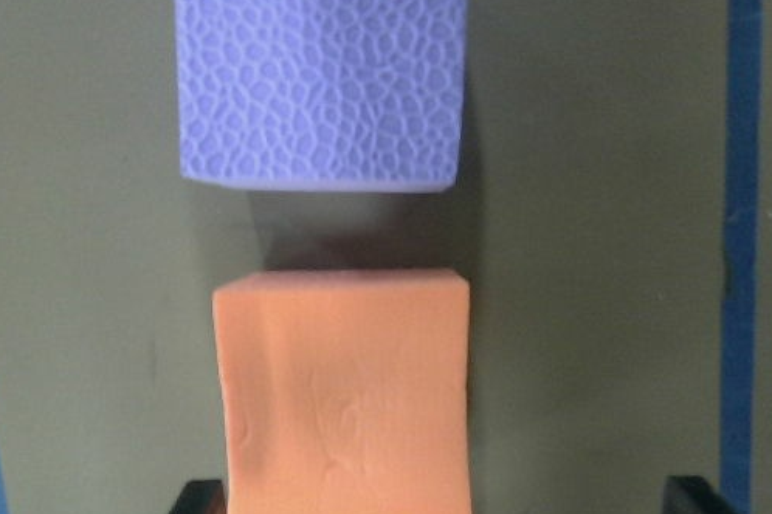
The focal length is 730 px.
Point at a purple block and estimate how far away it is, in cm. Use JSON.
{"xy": [321, 61], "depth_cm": 15.0}
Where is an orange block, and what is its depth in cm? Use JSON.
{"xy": [344, 363], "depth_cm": 16.3}
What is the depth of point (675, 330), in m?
0.22
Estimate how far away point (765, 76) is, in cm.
21.1
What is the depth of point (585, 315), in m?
0.22
